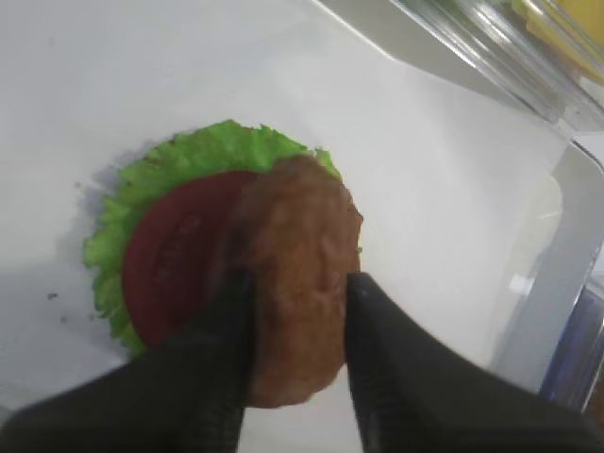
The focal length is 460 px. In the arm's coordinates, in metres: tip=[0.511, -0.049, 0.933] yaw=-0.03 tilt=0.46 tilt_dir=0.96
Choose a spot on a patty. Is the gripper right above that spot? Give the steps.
Patty: at (297, 237)
Where the gripper would land: (302, 338)
Gap right in the image ≈ -0.002 m
Gap up in the image ≈ 0.026 m
Image right, in the arm's axes = (cos(yaw), sin(yaw)) = (cos(-0.03), sin(-0.03)) = (1.000, -0.030)
Image up, in the arm's axes = (-sin(yaw), cos(yaw)) = (0.030, 1.000)
Move = gap right * image right + gap up * image up = -0.002 * (1.000, -0.030) + 0.026 * (0.030, 1.000) = (-0.001, 0.026) m
New position = tip + move = (0.511, -0.049) + (-0.001, 0.026) = (0.510, -0.023) m
Length of the move = sqrt((-0.001)^2 + 0.026^2) = 0.026 m
Lined up (within 0.02 m)? 0.026 >= 0.02, so no
